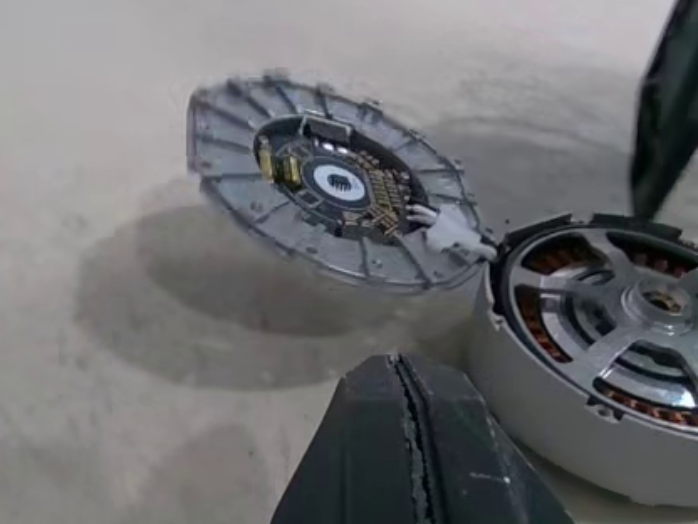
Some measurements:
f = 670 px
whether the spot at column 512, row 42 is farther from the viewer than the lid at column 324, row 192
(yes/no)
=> yes
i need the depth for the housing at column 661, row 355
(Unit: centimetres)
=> 16
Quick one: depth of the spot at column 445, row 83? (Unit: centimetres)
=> 36
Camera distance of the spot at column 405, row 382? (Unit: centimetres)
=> 8
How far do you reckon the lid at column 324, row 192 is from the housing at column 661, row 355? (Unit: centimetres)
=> 10
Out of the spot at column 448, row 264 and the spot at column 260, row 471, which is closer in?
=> spot at column 260, row 471
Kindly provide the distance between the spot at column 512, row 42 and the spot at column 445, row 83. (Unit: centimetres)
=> 10
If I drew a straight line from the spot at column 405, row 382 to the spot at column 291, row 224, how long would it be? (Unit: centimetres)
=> 9
